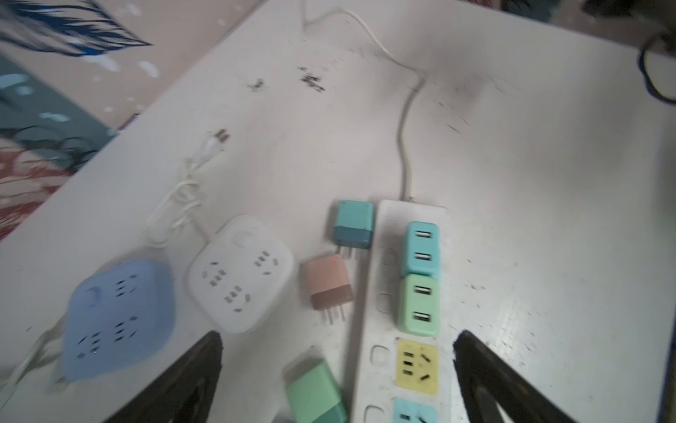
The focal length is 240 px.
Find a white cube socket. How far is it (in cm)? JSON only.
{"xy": [242, 272], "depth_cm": 24.9}
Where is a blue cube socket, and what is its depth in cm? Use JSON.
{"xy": [117, 318], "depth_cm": 24.4}
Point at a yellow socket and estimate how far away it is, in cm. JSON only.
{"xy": [416, 365], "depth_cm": 20.3}
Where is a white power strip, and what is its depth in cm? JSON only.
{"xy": [381, 279], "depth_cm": 23.2}
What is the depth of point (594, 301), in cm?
23.3
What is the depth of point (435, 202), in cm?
28.8
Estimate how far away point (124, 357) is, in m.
0.230
